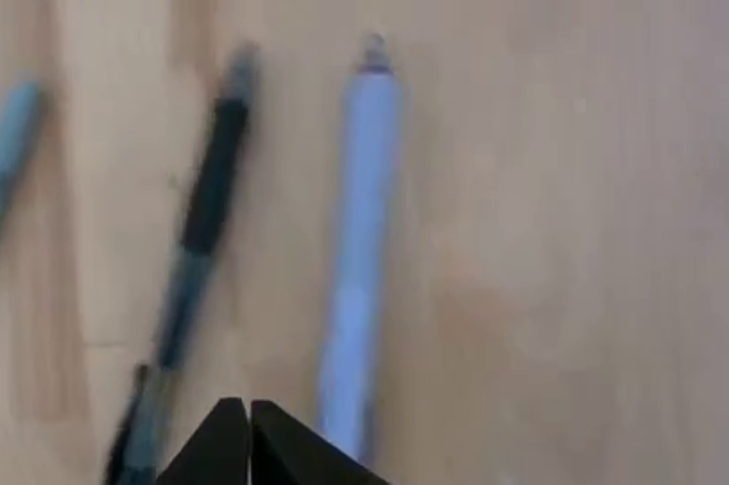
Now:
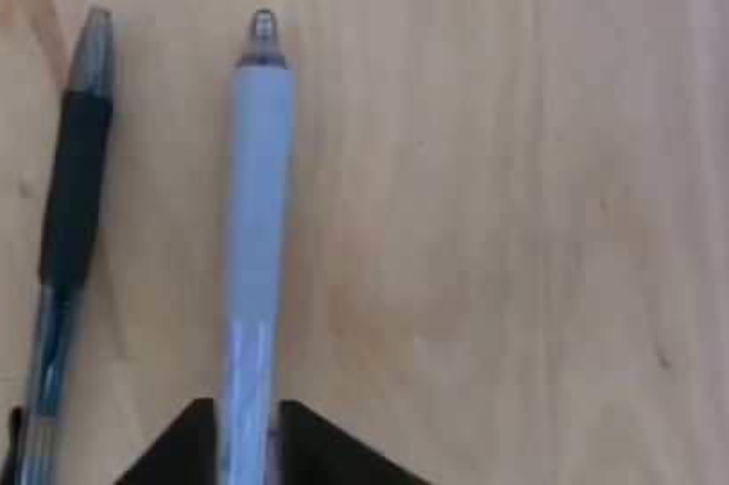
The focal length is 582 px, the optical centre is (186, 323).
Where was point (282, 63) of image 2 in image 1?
[389, 73]
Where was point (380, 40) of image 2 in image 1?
[479, 58]
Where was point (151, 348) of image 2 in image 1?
[263, 320]
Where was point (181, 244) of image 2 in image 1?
[298, 229]
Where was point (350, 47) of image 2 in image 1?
[452, 65]
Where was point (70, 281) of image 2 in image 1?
[201, 248]
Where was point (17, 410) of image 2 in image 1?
[142, 367]
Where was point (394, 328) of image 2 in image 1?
[496, 310]
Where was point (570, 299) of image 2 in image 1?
[689, 287]
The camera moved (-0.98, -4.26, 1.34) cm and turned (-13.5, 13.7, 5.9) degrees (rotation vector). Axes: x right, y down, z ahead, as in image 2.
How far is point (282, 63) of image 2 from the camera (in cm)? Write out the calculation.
In image 1: (389, 73)
Lens distortion: small
Corrected for the turn = (389, 73) rotated by (13.5, -13.7, -5.9) degrees = (224, -108)
Parallax in y = -108 - 63 = -171 px
Pixels from centre = -108 - 323 = -431 px
Depth = (focal length * move down - pixels from centre * move ahead) / parallax = (582 * (-4.26) - (-431) * 1.34) / (-171) = (-2479.32 - (-577.54)) / (-171) = -1901.78 / (-171) = 11.1 cm
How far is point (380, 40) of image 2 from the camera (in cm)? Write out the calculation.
In image 1: (479, 58)
Lens distortion: small
Corrected for the turn = (479, 58) rotated by (13.5, -13.7, -5.9) degrees = (313, -123)
Parallax in y = -123 - 40 = -163 px
Pixels from centre = -123 - 323 = -446 px
Depth = (focal length * move down - pixels from centre * move ahead) / parallax = (582 * (-4.26) - (-446) * 1.34) / (-163) = (-2479.32 - (-597.64)) / (-163) = -1881.68 / (-163) = 11.5 cm
